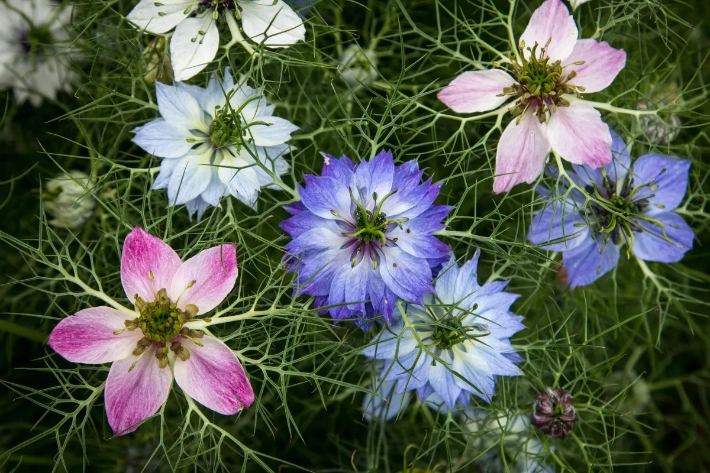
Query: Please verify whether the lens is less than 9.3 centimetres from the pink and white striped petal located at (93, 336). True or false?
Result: False.
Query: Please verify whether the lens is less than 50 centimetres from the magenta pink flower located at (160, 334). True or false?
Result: True.
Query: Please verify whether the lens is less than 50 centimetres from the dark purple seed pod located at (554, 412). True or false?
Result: True.
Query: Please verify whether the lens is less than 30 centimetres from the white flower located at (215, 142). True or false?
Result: True.
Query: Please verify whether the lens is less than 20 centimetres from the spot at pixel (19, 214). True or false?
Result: False.
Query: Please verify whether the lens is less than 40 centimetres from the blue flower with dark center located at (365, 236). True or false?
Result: True.
